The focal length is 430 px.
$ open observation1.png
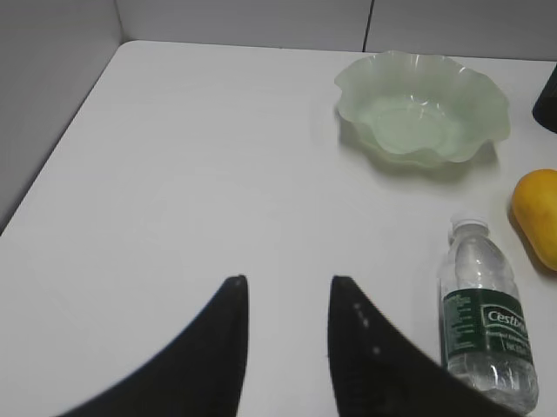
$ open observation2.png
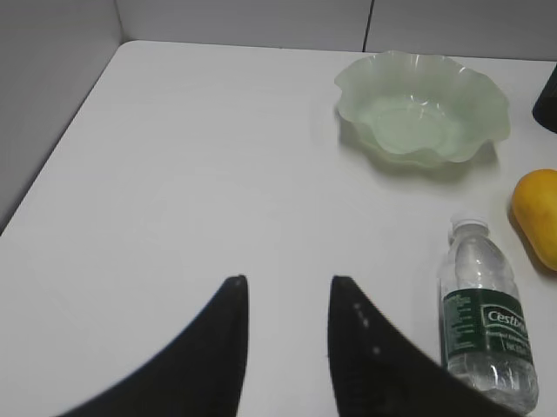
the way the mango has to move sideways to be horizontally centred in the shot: left.
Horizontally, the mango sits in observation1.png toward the right.
